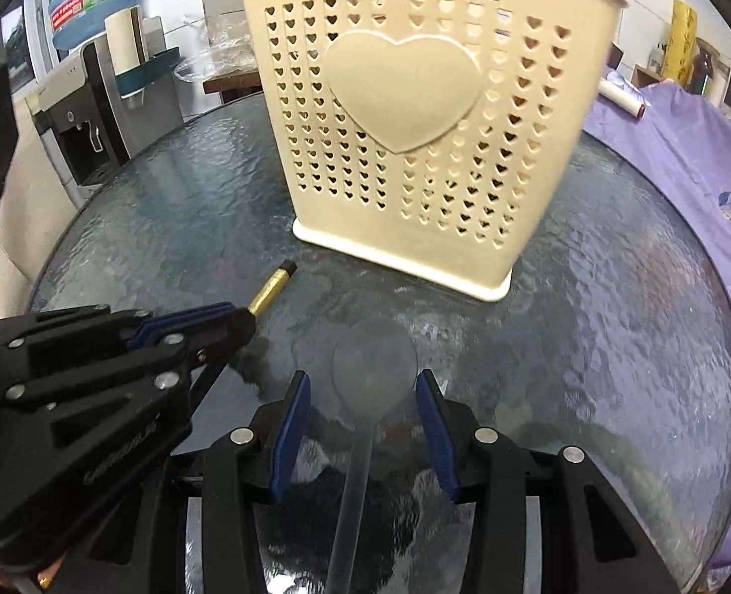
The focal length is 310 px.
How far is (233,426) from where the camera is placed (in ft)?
0.383

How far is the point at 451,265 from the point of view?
150 mm

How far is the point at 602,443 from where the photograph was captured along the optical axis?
10.5cm

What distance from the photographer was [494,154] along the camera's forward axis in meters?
0.095

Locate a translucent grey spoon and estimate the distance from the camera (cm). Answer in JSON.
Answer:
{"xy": [372, 371], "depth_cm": 13.4}

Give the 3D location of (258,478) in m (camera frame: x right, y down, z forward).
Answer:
(-0.026, 0.045, 0.063)

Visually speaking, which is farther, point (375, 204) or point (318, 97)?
point (375, 204)

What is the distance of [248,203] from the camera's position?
0.210 m

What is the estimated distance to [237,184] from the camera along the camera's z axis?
0.749ft

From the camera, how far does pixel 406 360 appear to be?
0.137 meters

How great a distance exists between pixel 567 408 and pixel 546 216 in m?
0.151

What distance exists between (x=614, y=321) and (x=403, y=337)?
14.1 cm

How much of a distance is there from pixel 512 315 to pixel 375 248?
0.272 ft

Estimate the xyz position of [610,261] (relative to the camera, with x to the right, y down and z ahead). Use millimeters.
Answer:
(186, -27, 176)

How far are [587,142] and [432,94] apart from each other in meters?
0.423

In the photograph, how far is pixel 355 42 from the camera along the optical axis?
7.8 cm

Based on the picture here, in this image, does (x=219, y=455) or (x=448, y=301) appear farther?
(x=448, y=301)

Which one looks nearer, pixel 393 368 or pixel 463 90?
pixel 463 90
